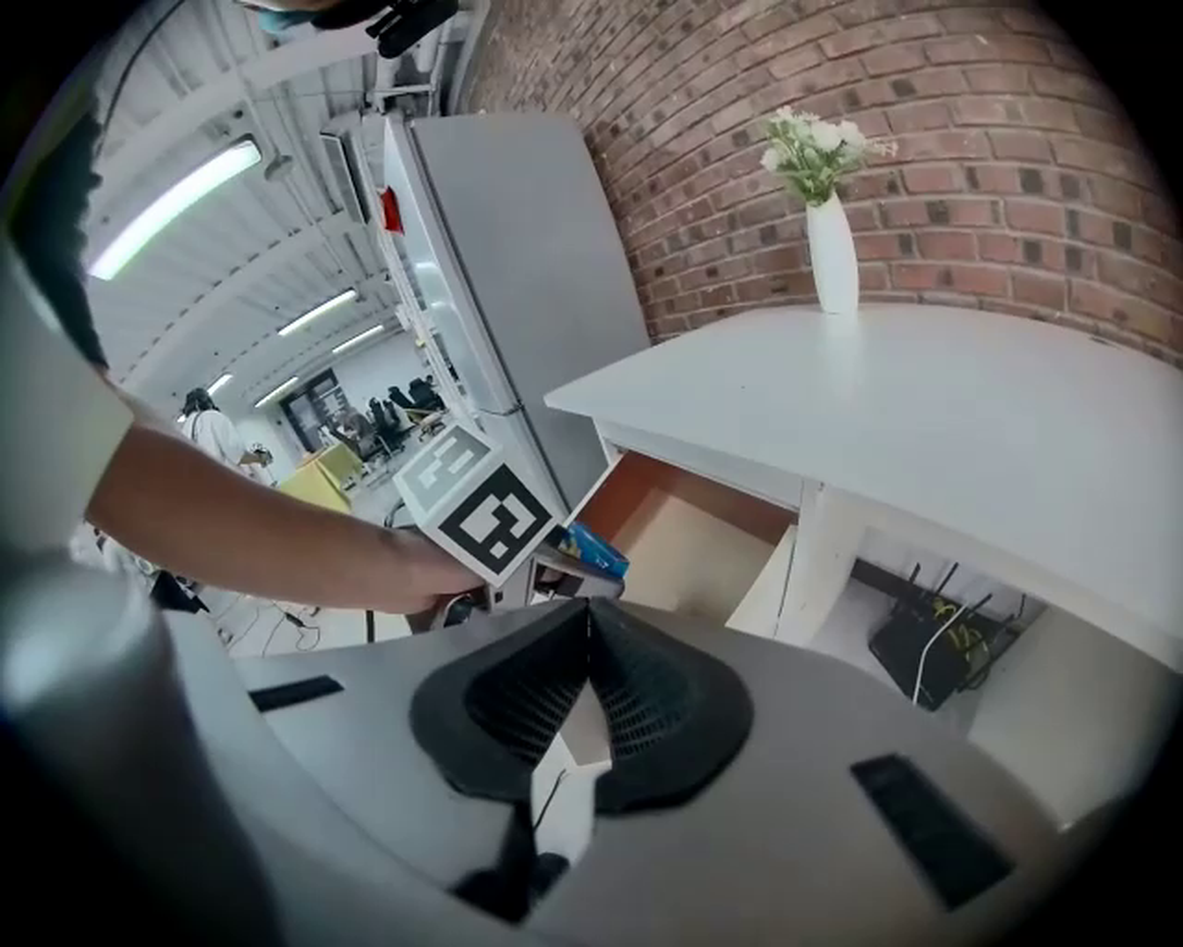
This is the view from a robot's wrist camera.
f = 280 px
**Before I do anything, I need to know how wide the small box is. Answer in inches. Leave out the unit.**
2.5

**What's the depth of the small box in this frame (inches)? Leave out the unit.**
6.2

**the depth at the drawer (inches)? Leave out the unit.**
15.5

